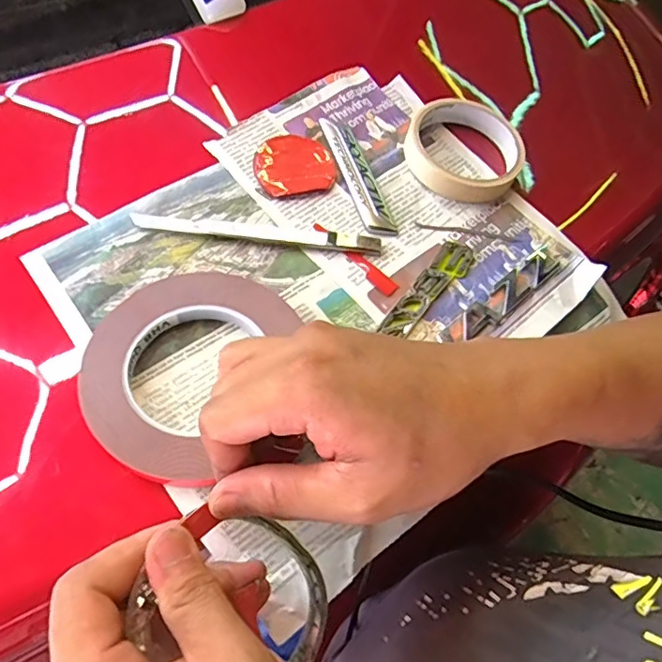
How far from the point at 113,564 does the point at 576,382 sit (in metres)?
0.206

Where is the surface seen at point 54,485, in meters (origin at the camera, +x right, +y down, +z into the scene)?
(-0.143, 0.080, 0.282)

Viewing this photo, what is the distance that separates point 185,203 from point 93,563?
24.0 cm

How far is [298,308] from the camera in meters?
0.346

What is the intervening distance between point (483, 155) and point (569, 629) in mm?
334

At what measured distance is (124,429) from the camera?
0.286 m

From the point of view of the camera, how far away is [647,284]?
0.672m

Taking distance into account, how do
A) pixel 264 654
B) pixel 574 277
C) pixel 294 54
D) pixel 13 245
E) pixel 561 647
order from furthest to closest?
pixel 294 54, pixel 574 277, pixel 13 245, pixel 561 647, pixel 264 654

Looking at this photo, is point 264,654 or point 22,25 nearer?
point 264,654

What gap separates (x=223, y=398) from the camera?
0.742 ft

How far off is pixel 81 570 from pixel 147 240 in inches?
8.40

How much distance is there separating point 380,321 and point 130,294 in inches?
6.14

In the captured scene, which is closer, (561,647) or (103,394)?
(561,647)

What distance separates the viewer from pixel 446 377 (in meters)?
0.227

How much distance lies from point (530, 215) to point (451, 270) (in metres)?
0.090

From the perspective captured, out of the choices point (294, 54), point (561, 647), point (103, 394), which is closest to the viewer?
point (561, 647)

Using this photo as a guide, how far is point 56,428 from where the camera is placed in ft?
0.955

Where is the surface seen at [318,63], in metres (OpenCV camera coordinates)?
(-0.012, -0.246, 0.502)

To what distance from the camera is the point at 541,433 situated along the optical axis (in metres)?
0.236

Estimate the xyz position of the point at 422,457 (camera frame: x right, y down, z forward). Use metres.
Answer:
(0.036, 0.050, 0.215)

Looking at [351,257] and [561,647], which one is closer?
[561,647]

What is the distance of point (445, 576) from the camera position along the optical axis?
0.367 meters

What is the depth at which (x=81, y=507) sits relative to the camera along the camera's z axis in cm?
27.9
